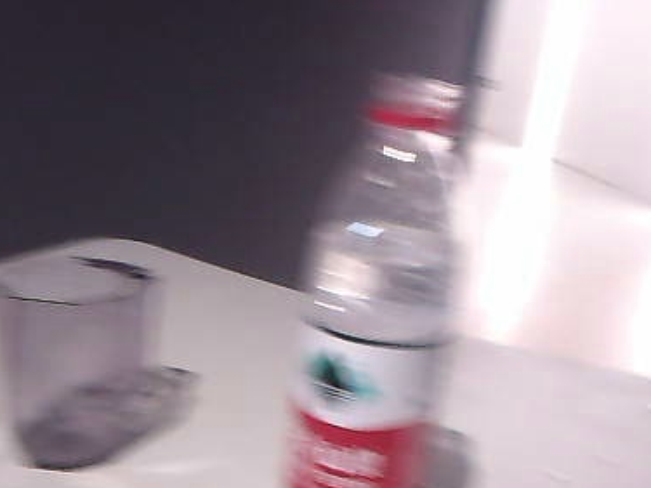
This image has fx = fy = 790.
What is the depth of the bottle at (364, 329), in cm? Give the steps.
Physical size ≈ 6.1 cm
Edges: (304, 322), (445, 340)
Size in pixels = √((445 − 304)² + (340 − 322)²) = 142 px
Distance from the camera = focal length × physical size ÷ size in pixels = 790 × 6.1 ÷ 142 = 33.9 cm
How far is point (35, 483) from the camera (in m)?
0.432
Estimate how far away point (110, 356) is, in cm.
43.4
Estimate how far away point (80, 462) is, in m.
0.446
